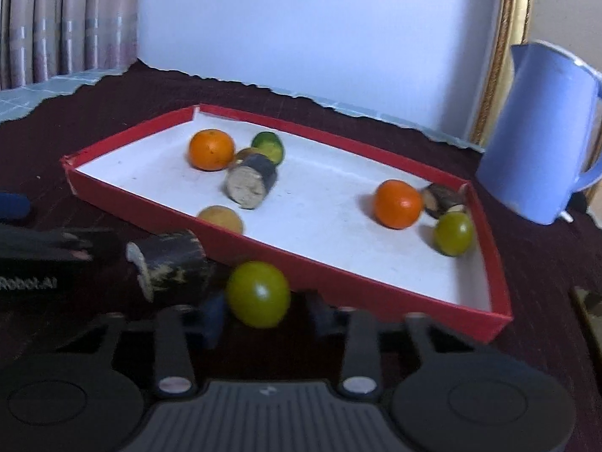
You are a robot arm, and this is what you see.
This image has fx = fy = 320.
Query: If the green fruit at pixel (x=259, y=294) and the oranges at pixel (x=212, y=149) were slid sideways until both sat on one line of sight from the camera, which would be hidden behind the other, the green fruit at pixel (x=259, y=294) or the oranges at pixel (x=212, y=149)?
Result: the oranges
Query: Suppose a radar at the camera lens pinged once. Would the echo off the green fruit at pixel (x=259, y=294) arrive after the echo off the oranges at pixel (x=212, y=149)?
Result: no
